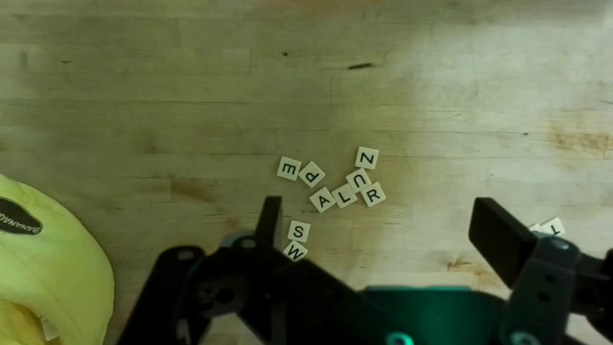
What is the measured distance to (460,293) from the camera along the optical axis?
0.311 feet

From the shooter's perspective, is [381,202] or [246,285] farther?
[381,202]

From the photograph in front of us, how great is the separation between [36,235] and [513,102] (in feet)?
1.435

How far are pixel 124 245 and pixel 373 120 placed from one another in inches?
10.48

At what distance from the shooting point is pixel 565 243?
0.376 ft

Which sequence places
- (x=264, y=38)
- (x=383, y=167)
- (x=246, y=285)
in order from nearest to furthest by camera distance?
(x=246, y=285) → (x=264, y=38) → (x=383, y=167)

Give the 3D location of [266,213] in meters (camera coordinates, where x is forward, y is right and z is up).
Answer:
(0.138, -0.016, -0.016)

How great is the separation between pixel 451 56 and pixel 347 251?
0.669ft

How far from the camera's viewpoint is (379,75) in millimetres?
313

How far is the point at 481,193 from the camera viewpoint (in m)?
0.336

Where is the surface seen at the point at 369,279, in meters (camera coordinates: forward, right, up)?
(0.352, 0.061, -0.106)

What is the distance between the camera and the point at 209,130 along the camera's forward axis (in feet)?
1.053

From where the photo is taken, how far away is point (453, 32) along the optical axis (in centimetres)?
30.7

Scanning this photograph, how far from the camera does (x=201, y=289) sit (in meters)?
0.104

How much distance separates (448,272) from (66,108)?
0.392 meters

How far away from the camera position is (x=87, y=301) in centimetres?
31.6
